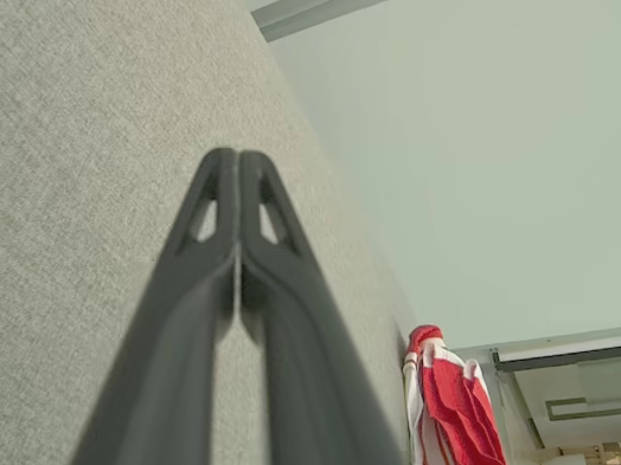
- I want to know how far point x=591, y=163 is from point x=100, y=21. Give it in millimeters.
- 862 mm
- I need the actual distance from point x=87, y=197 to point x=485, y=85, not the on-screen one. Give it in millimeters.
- 735 mm
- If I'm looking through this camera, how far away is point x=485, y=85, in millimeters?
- 837 mm
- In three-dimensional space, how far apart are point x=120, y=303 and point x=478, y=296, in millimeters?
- 1058 mm
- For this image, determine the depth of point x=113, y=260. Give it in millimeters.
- 219 mm
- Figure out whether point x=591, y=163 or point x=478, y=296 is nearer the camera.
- point x=591, y=163
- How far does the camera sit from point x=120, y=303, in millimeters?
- 220 mm
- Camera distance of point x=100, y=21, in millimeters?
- 232 mm
